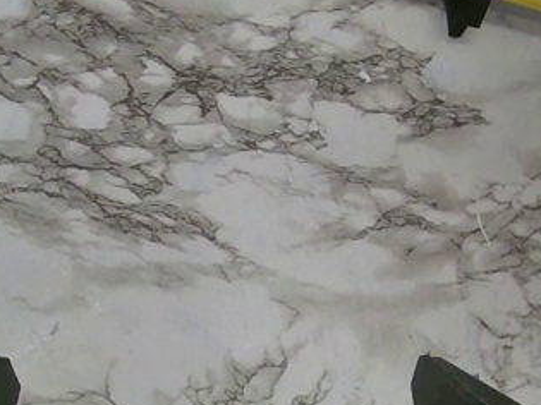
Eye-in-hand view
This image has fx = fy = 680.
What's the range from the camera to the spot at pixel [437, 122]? Looks like 44.1 centimeters.
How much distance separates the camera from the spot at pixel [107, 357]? It's roughly 32.3 centimeters from the lens.
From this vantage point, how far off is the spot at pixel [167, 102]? 38.0 centimeters.
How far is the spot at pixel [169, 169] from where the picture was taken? It's roughly 36.7 centimeters from the lens.
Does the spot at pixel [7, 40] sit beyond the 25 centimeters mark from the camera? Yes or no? yes
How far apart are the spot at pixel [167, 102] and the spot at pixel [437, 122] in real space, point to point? I get 17.4 centimeters.
